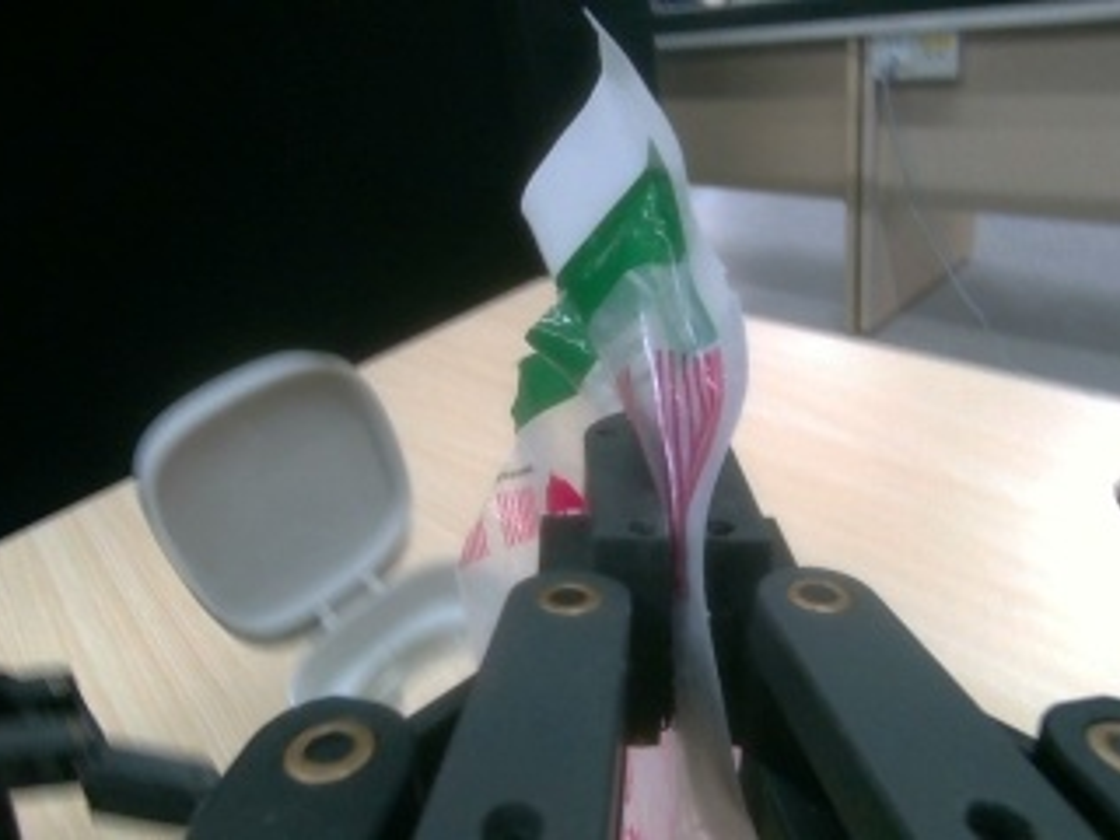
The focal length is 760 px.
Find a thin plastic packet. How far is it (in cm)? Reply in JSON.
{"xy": [635, 341], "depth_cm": 10.3}
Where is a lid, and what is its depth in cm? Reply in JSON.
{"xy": [271, 474], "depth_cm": 22.2}
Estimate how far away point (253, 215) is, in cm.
72.5
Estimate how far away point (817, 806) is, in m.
0.06
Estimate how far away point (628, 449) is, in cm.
9.8
